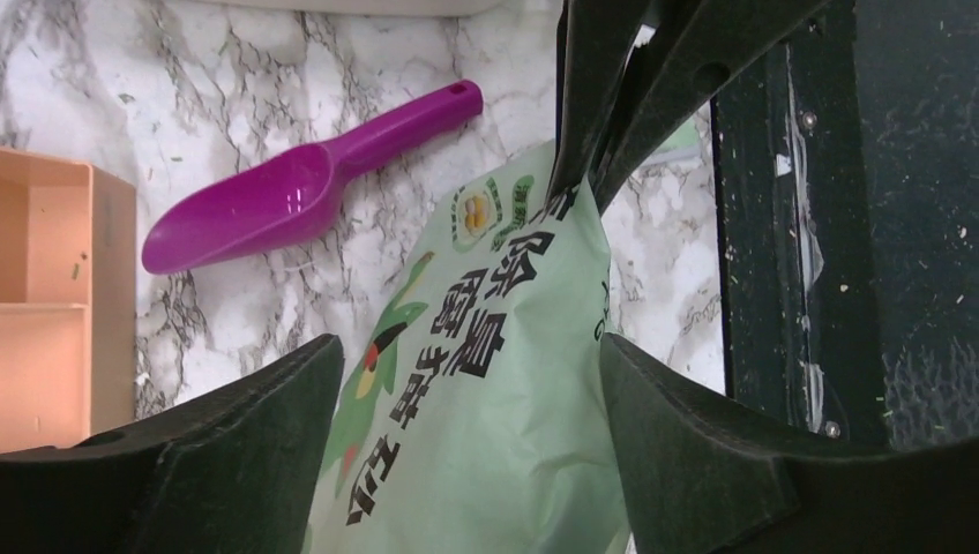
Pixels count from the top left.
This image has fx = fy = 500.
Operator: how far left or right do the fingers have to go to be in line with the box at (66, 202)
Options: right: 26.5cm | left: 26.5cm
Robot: left: 26.5cm
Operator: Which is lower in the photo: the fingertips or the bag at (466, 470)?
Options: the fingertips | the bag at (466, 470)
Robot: the bag at (466, 470)
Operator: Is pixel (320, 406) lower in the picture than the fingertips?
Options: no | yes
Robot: yes
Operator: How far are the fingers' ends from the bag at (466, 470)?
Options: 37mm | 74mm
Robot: 37mm
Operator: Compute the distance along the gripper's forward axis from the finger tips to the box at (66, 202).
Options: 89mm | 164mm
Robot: 164mm
